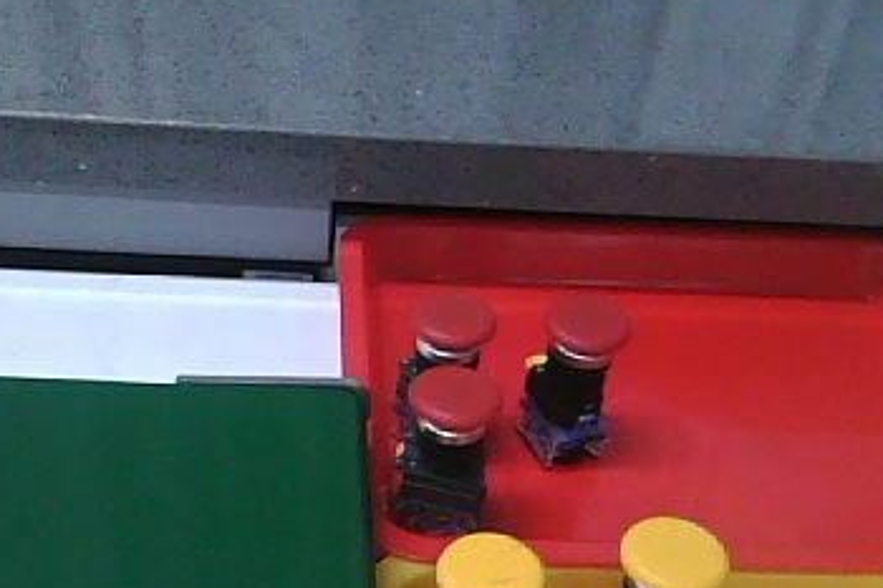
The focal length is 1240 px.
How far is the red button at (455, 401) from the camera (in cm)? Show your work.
Actual size ≈ 3.5 cm
Edges: (409, 401), (498, 401)
Apparent size = 498 - 409 = 89 px
Distance = focal length · actual size / apparent size = 1240 · 3.5 / 89 = 48.8 cm
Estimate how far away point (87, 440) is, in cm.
47.4
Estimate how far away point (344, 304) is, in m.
0.618
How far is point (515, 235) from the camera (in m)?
0.664
